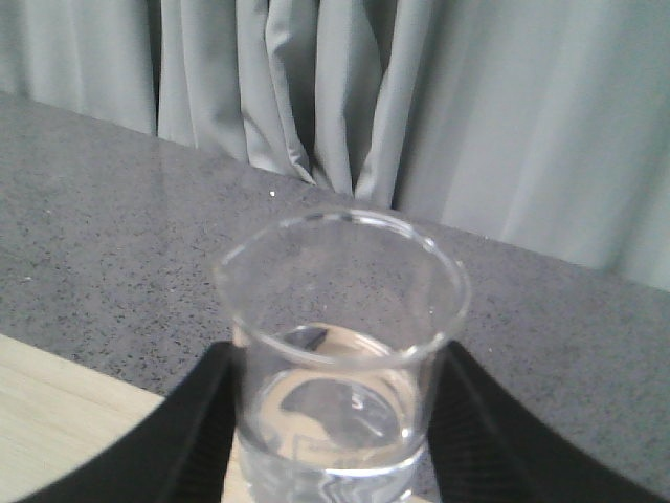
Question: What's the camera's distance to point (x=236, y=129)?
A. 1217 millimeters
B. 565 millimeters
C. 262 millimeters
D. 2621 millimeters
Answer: B. 565 millimeters

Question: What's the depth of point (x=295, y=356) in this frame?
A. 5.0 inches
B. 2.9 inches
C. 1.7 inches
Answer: B. 2.9 inches

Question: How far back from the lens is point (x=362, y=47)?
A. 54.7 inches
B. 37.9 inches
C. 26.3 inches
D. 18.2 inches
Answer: D. 18.2 inches

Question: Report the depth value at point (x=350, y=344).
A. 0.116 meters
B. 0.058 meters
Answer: A. 0.116 meters

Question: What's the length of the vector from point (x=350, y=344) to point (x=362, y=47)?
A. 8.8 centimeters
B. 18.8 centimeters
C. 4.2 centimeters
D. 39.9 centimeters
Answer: D. 39.9 centimeters

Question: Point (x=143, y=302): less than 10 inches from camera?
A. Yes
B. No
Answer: B. No

